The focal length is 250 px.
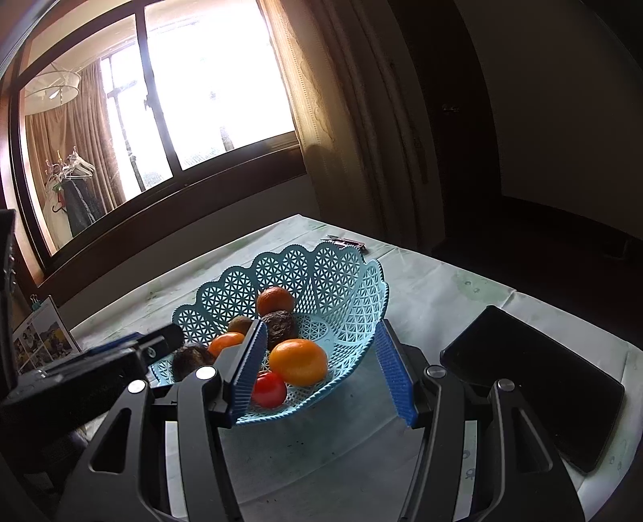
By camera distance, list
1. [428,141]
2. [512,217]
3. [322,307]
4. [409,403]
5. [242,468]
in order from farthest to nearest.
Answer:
[512,217] > [428,141] > [322,307] > [242,468] > [409,403]

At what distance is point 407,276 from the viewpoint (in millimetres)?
266

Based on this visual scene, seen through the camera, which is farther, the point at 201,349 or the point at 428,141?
the point at 428,141

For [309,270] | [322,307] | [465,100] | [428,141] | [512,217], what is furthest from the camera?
[512,217]

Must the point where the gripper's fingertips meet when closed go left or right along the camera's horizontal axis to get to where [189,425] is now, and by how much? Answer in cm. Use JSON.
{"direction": "left", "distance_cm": 3.5}

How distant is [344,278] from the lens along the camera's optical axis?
0.246m

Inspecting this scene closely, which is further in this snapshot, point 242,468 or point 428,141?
point 428,141

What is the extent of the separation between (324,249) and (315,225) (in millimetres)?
239

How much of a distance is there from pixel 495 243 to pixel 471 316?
1.514 metres

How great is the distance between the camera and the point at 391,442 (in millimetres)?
120

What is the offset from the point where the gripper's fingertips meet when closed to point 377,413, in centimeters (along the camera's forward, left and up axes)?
(1.3, -3.9, -6.5)

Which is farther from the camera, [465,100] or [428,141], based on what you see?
[465,100]

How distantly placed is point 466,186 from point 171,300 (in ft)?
5.553

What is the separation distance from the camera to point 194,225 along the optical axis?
726 mm

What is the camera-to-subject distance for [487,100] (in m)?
1.358

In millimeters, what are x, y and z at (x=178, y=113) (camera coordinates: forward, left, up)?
(670, 507, 546)

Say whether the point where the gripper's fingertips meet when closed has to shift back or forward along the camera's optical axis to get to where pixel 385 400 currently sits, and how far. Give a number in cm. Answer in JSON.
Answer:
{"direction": "forward", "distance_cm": 2.0}

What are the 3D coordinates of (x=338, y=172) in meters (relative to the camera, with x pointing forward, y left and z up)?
(0.819, -0.072, 0.316)

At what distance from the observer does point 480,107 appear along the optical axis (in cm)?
130.8

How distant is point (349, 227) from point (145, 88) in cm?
96.9

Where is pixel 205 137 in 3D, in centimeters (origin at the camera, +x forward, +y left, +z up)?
(75.5, 41.5, 46.5)

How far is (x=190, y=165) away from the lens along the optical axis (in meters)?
0.762

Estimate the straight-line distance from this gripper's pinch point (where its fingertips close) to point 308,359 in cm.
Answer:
4.9

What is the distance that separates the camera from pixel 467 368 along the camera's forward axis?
13.9cm

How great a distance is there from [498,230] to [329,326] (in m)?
1.747

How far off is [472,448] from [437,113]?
4.941 feet

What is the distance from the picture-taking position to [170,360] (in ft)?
0.575
